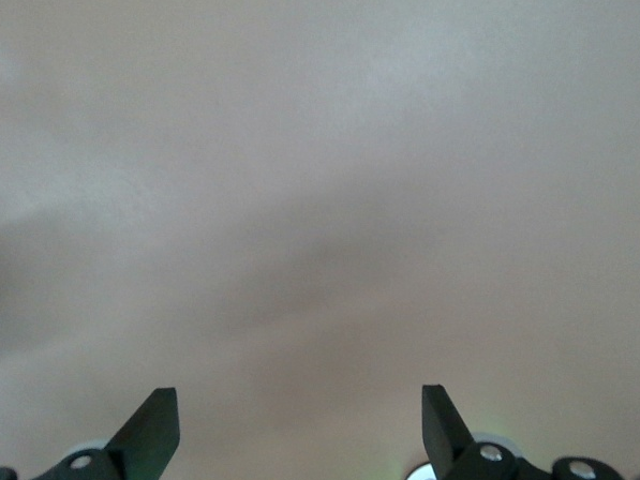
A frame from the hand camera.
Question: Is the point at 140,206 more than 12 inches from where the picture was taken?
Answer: Yes

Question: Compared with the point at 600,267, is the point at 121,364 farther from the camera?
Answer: Yes

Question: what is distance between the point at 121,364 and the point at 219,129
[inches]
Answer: 17.3 inches

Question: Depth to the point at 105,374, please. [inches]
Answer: 28.5 inches

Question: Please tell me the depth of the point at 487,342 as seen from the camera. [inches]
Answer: 25.1 inches

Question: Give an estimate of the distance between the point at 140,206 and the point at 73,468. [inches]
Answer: 23.0 inches

